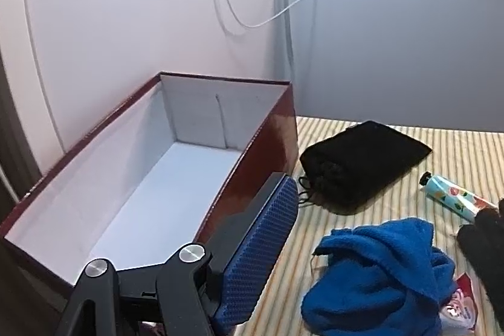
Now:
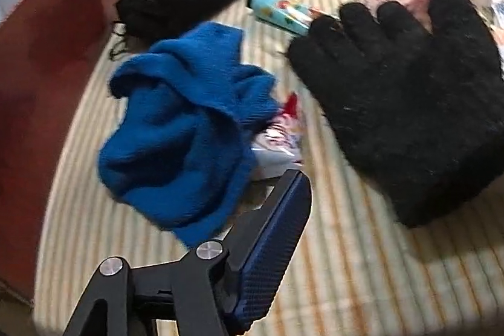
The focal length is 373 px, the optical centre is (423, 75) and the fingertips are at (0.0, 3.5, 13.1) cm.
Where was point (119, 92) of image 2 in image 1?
[323, 252]
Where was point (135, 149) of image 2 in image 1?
[346, 307]
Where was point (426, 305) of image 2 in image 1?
out of view
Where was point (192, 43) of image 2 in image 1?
[400, 238]
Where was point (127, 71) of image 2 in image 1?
[342, 246]
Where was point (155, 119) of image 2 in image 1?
[366, 289]
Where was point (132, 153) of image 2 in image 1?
[343, 309]
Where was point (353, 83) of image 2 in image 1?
out of view
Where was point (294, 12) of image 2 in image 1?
[463, 199]
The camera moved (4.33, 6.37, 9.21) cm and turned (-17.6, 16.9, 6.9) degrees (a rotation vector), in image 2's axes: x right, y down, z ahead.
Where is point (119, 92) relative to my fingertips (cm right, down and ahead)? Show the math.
Same point in image 1: (323, 252)
Lens distortion: too large to triangulate
Depth ≈ 17.3 cm
Right of the camera ≈ -18.7 cm
Down from the camera ≈ 1.0 cm
From the fingertips = (right, down, depth) - fingertips = (-18.7, 1.0, 17.3) - (0.0, 3.5, 13.1) = (-18.7, -2.5, 4.2) cm
If I closed now, would that point be between the fingertips? no
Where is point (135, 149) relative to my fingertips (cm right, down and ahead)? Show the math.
Same point in image 1: (346, 307)
Lens distortion: too large to triangulate
Depth ≈ 14.9 cm
Right of the camera ≈ -15.1 cm
Down from the camera ≈ 3.9 cm
From the fingertips = (right, down, depth) - fingertips = (-15.1, 3.9, 14.9) - (0.0, 3.5, 13.1) = (-15.1, 0.4, 1.8) cm
If I closed now, would that point be between the fingertips? no
